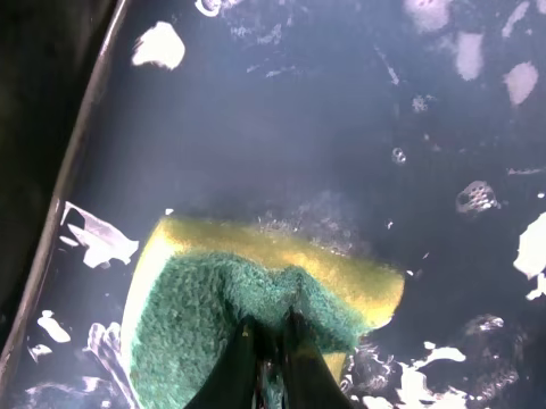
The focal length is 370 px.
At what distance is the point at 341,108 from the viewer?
0.316ft

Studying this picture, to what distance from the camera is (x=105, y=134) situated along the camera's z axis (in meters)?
0.101

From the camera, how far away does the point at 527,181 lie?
98mm

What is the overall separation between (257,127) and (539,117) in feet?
0.239

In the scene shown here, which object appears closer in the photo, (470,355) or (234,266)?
(234,266)

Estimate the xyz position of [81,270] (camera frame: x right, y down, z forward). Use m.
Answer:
(-0.059, 0.020, 0.113)

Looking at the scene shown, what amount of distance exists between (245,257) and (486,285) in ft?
0.234

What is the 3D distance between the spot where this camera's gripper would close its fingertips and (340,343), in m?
0.019

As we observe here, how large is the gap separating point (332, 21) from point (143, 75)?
0.050 m

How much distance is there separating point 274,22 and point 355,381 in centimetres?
10.9

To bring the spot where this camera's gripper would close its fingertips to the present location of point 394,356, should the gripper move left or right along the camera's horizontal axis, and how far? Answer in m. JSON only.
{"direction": "right", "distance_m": 0.039}

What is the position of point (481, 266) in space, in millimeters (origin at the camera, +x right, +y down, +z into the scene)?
(60, 18, 106)

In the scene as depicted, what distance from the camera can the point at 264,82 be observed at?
0.095m

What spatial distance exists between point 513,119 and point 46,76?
0.372ft

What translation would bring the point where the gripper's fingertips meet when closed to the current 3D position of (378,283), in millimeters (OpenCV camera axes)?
(30, -11, 9)

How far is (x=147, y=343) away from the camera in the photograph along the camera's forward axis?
99 mm

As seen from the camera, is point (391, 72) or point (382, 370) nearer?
point (391, 72)

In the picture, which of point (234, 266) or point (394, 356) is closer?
point (234, 266)

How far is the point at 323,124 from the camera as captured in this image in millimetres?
98

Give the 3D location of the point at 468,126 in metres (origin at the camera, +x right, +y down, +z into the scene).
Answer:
(0.051, -0.020, 0.096)

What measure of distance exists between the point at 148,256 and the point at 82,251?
0.088ft

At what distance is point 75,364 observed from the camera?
4.82 inches

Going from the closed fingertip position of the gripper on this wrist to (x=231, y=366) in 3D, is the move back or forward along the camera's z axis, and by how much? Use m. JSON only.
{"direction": "back", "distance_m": 0.028}

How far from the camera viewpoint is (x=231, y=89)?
0.316 feet

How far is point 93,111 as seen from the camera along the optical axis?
0.100 metres
